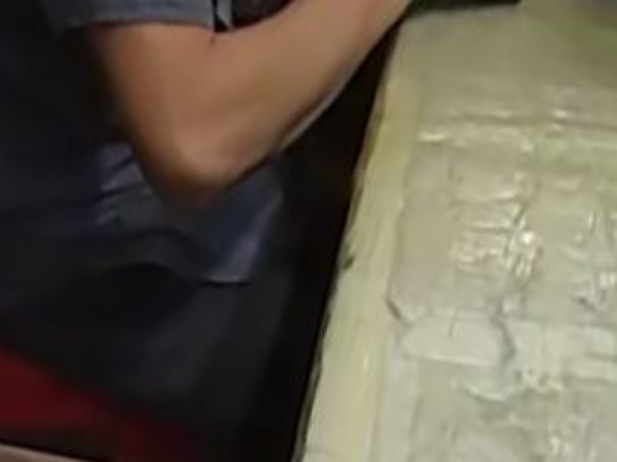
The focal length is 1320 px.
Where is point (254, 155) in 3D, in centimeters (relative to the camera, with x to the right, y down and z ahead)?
(-3.5, -4.9, 86.4)

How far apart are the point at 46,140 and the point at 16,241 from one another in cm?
11.2

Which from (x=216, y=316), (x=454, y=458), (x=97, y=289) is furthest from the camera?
(x=216, y=316)

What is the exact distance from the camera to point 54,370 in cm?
112.2

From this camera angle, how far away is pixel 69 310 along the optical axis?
103.5 cm

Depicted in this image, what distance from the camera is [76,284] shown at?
1.009 meters

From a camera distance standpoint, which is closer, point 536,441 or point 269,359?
point 536,441

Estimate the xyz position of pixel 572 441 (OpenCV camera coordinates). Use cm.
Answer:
(11.7, 9.4, 61.0)

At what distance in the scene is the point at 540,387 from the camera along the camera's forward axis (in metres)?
0.643

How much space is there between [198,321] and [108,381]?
93 mm

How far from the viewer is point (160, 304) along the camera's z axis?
38.90 inches

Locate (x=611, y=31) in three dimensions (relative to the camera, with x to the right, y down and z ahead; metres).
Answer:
(0.247, -0.165, 1.121)

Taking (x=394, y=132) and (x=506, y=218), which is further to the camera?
(x=394, y=132)

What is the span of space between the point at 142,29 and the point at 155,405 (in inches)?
15.36

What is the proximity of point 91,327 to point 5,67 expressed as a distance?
21.5 centimetres

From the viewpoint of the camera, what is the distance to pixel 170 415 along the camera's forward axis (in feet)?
3.676

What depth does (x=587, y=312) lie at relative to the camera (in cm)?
71.4

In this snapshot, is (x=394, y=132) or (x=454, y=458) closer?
(x=454, y=458)

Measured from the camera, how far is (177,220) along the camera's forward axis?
105.0 centimetres

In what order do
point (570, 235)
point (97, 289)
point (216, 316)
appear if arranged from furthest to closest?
point (216, 316)
point (97, 289)
point (570, 235)

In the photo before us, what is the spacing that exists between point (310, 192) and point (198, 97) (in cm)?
37.0

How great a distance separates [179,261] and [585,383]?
483 mm

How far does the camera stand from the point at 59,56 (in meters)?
0.907
